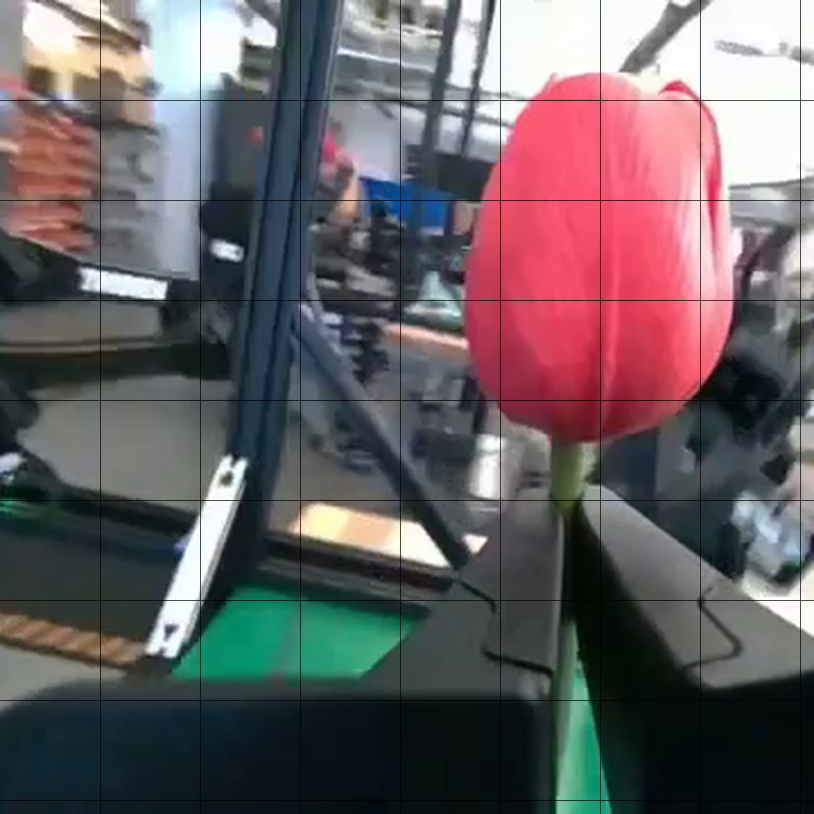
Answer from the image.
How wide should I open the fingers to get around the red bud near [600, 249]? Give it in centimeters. Looks like 3.4 cm.
